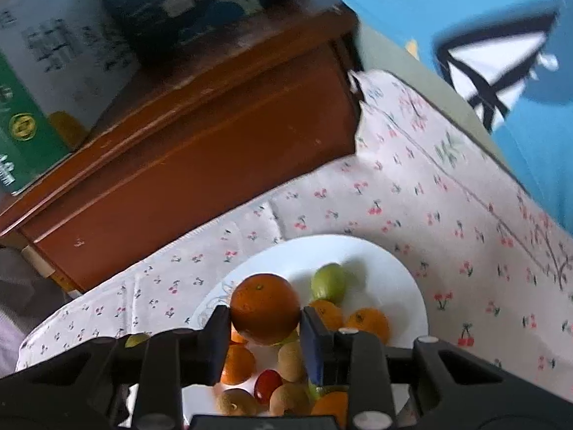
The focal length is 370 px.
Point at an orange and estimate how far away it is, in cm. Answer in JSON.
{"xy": [263, 305], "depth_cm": 12.9}
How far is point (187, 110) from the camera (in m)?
0.339
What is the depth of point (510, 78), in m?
0.137
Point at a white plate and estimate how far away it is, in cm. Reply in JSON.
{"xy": [379, 283], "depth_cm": 27.3}
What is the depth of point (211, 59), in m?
0.341
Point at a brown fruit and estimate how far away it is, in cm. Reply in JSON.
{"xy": [288, 399], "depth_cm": 22.3}
